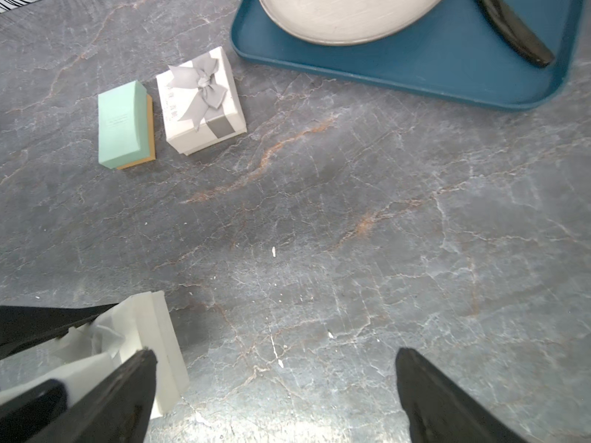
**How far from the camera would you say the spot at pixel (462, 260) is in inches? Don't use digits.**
eight inches

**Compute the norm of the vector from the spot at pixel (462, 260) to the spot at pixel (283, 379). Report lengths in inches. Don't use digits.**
seven inches

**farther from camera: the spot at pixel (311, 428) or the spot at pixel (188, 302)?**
the spot at pixel (188, 302)

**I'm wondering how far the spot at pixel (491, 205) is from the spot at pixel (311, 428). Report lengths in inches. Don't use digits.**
nine inches

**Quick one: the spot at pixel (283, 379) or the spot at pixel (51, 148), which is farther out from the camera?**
the spot at pixel (51, 148)

